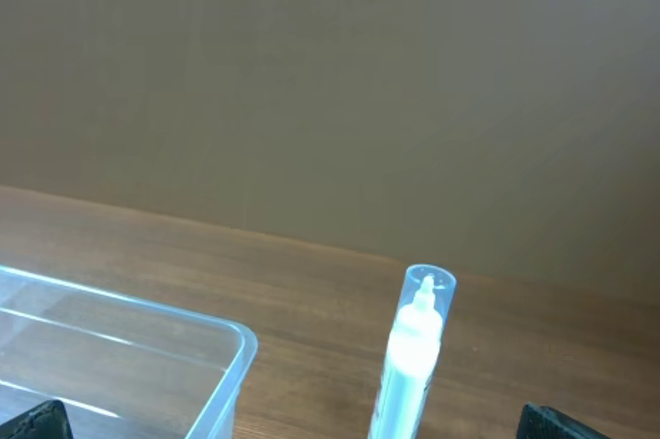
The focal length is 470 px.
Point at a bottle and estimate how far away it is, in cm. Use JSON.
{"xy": [414, 342], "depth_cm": 27.2}
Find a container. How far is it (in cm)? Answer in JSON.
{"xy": [141, 359], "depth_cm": 30.7}
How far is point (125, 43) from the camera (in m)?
0.58
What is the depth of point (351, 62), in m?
0.52
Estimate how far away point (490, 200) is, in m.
0.56
